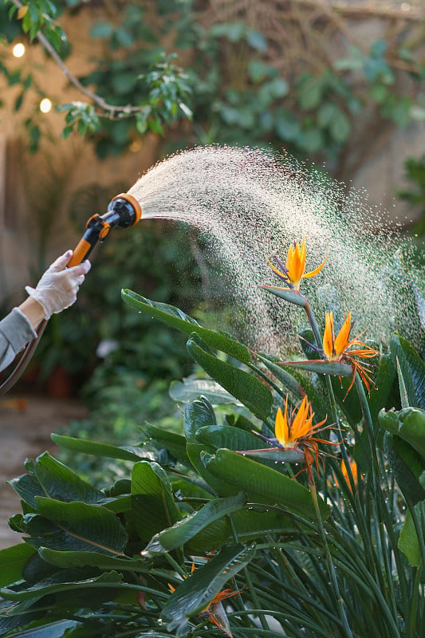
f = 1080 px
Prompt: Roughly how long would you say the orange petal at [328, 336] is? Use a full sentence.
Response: The estimated length of the orange petal at [328, 336] is 0.3 feet.

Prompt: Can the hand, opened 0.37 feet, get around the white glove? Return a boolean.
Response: true

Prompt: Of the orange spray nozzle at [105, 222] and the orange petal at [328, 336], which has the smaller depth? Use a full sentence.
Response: Comparing the orange spray nozzle at [105, 222] and the orange petal at [328, 336], the smaller distance from the camera belongs to the orange petal.

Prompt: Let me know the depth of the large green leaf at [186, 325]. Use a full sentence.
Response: From the lens, the large green leaf at [186, 325] is about 6.8 feet away.

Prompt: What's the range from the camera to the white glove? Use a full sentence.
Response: The white glove sits 7.5 feet from the camera.

